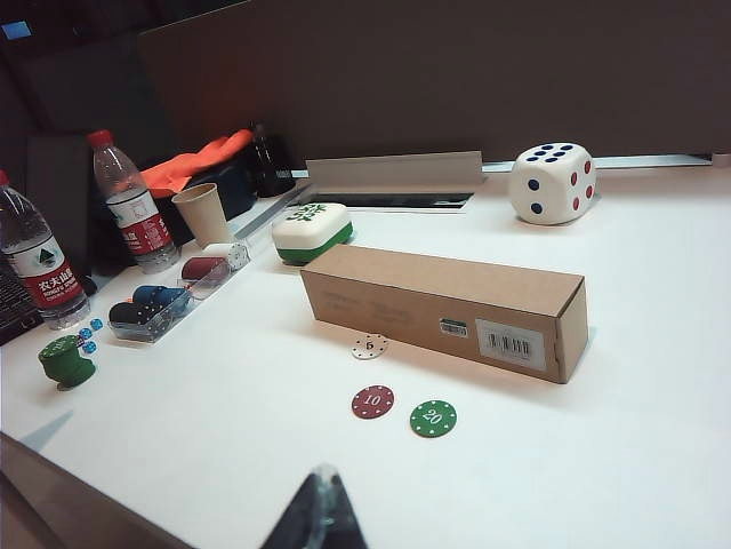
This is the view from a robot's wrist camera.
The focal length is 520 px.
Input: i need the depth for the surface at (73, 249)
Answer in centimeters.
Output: around 83.0 centimeters
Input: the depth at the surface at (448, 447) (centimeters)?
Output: around 40.0 centimeters
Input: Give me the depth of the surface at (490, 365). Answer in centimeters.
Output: around 46.5 centimeters
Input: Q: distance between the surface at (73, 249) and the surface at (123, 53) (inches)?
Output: around 106.2 inches
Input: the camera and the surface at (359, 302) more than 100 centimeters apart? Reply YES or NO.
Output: NO
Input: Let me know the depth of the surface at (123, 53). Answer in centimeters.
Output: around 302.7 centimeters
